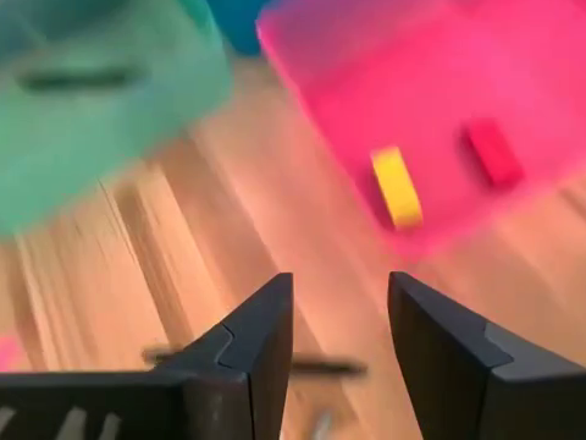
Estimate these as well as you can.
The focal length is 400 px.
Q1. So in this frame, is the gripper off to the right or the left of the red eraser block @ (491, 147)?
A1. left

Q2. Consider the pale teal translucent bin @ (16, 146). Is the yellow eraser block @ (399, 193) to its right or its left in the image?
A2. right

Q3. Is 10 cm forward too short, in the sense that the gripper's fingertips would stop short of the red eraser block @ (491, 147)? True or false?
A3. true

